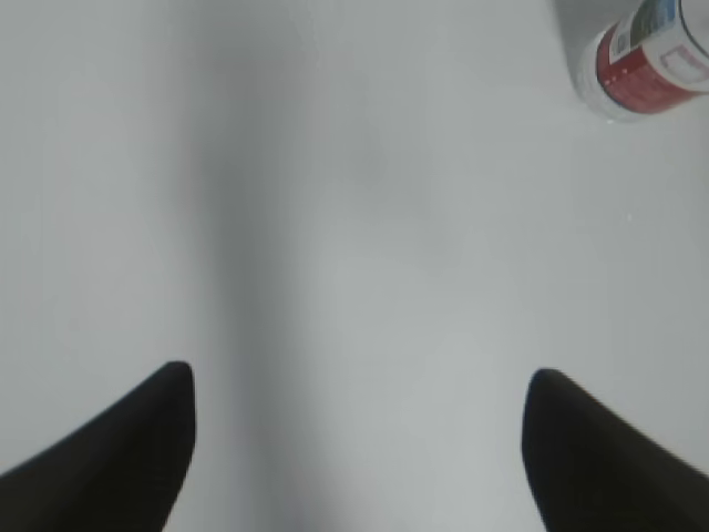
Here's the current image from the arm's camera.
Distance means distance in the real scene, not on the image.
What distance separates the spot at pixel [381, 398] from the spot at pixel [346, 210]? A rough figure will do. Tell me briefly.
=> Best guess: 126 millimeters.
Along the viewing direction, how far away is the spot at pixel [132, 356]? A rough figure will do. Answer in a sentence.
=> I'd say 366 millimeters.
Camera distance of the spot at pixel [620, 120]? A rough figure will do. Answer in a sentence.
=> The spot at pixel [620, 120] sits about 342 millimeters away.
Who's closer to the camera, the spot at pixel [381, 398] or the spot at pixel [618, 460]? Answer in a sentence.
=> That's the spot at pixel [618, 460].
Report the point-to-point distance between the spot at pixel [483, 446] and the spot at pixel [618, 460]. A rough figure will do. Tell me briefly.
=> roughly 291 millimeters
